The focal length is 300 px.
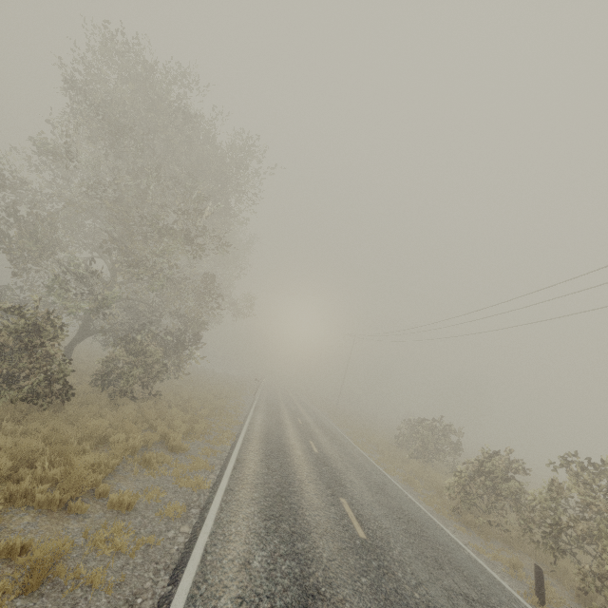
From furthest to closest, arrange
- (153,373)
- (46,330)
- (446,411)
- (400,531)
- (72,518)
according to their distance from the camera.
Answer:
(446,411) → (153,373) → (46,330) → (400,531) → (72,518)

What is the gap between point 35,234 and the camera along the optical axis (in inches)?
553

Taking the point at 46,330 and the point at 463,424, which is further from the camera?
the point at 463,424

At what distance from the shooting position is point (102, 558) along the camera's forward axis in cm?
478

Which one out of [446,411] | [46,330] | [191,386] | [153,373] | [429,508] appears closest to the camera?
[46,330]

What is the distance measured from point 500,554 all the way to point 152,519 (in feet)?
34.3

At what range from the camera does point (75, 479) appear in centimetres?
601

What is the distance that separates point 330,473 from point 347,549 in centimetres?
531

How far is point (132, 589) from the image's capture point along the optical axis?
4.38 meters

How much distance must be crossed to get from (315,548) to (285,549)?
0.71 m

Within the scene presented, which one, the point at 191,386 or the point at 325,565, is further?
the point at 191,386

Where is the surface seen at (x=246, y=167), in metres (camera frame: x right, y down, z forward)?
(-3.46, -8.20, 18.28)

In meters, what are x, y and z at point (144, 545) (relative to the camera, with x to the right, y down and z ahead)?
(-2.79, 4.24, 5.33)

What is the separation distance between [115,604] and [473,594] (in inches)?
269

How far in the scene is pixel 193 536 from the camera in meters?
5.84

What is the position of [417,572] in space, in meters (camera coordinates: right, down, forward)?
(2.43, 5.76, 6.52)

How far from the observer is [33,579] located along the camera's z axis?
153 inches

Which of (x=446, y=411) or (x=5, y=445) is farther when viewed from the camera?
(x=446, y=411)

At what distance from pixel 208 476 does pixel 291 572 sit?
4417mm

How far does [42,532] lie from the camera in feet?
16.2

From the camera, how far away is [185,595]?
14.2 ft

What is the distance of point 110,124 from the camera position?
13398mm
